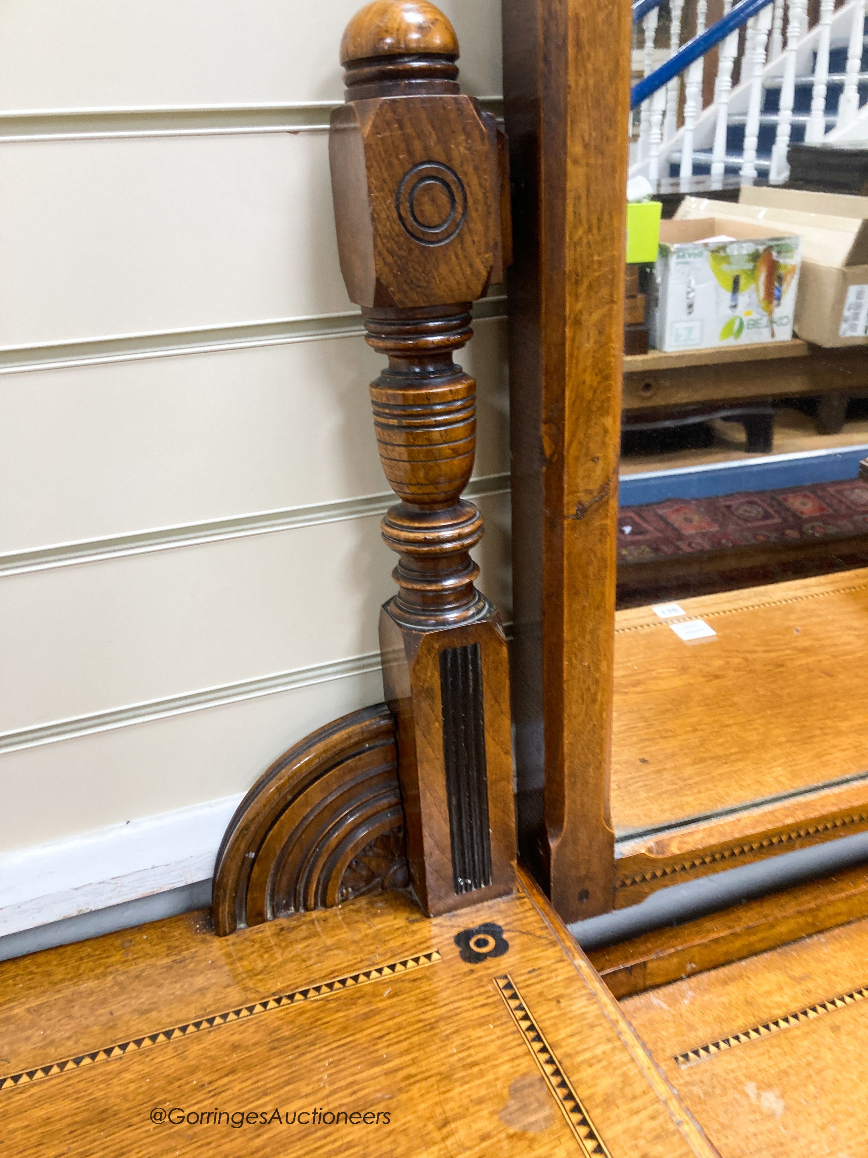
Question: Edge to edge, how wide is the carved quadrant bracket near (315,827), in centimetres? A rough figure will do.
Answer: 9 cm

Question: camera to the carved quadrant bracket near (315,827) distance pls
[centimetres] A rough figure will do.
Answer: 59 cm

